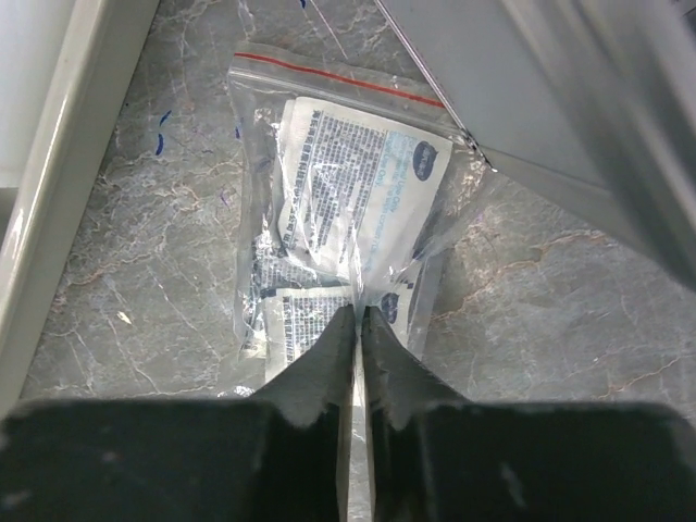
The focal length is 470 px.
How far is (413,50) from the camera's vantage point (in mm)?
127

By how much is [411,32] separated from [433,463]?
0.110 metres

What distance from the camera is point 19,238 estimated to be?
0.430 feet

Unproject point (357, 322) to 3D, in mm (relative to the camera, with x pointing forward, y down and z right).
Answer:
(130, 17, 3)

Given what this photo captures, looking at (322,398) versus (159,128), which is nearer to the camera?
(322,398)

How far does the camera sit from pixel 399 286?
0.497 feet

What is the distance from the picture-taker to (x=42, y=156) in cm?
12.3

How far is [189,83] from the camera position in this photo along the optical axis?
5.80 inches

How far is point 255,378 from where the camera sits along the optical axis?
176 mm

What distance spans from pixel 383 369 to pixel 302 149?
79 mm

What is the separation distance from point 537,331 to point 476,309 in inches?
0.88

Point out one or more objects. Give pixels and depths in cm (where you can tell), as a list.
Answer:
- medicine kit (579, 120)
- zip bag (350, 216): 14.6 cm

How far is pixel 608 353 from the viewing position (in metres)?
0.157

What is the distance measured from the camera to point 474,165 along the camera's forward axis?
0.469 ft

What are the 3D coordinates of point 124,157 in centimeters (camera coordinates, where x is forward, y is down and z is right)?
(15.7, -3.4, -7.4)

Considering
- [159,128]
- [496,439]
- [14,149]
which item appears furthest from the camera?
[159,128]

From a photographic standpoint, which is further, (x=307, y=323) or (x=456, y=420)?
(x=307, y=323)

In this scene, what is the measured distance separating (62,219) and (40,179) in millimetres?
27
